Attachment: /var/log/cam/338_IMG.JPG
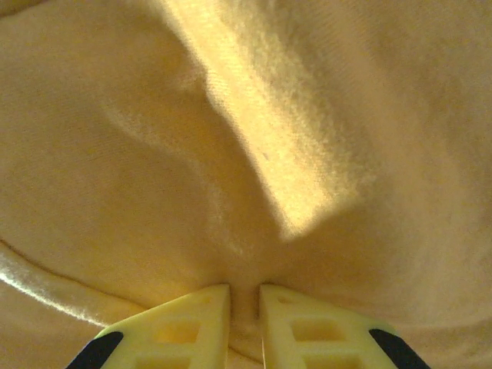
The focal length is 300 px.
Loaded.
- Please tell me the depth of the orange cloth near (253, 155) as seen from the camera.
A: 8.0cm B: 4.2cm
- A: 8.0cm
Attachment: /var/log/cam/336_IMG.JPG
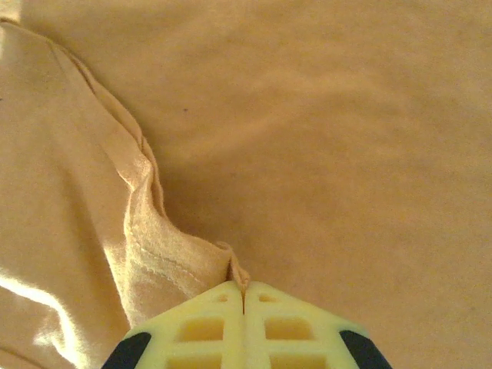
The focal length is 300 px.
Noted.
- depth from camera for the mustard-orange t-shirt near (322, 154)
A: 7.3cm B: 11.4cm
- B: 11.4cm
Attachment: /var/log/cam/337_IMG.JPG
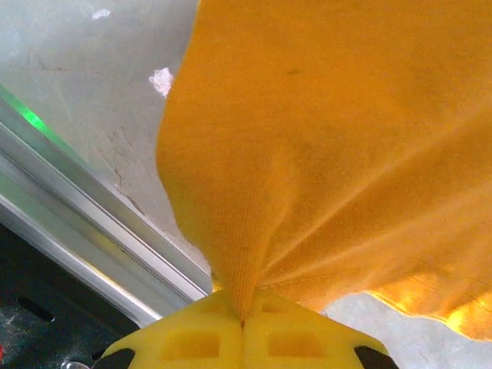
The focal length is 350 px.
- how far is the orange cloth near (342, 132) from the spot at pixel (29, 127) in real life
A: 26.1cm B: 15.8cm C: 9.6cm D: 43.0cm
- C: 9.6cm
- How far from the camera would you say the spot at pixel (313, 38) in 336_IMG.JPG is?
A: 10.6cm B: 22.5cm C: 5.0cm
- A: 10.6cm
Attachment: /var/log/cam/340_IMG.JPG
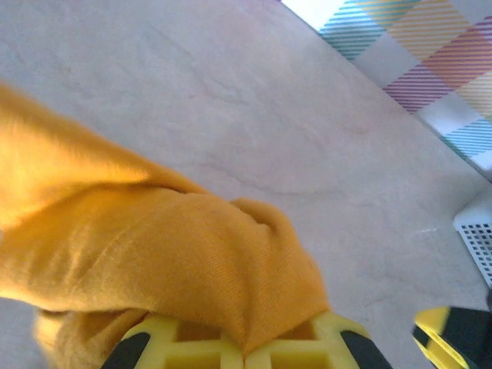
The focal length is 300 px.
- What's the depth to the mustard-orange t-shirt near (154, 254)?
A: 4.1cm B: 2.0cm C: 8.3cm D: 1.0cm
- C: 8.3cm
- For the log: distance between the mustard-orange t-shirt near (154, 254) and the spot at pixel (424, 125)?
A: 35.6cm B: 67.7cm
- B: 67.7cm
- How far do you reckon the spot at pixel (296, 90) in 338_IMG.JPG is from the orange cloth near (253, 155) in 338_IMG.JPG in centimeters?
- 2.1cm.
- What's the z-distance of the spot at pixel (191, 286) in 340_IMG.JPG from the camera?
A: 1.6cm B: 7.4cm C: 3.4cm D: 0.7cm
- B: 7.4cm
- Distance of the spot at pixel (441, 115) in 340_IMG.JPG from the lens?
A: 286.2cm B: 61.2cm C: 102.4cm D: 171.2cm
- B: 61.2cm
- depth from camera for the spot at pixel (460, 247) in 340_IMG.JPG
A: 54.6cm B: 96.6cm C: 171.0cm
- A: 54.6cm
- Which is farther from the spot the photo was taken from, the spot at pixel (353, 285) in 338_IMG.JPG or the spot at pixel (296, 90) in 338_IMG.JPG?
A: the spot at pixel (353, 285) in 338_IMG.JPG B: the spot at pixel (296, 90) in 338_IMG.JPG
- A: the spot at pixel (353, 285) in 338_IMG.JPG
